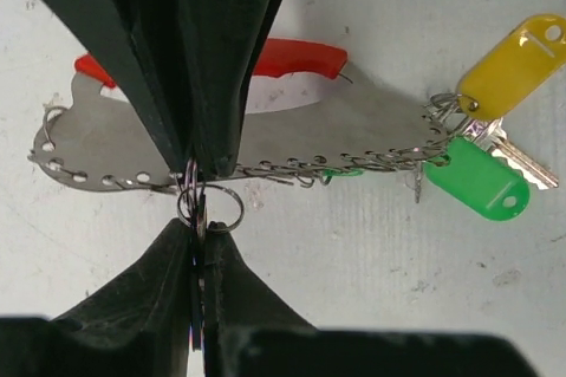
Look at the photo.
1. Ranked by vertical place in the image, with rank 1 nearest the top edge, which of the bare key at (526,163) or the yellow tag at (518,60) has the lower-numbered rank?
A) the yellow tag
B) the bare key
A
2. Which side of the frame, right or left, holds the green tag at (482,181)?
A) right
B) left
A
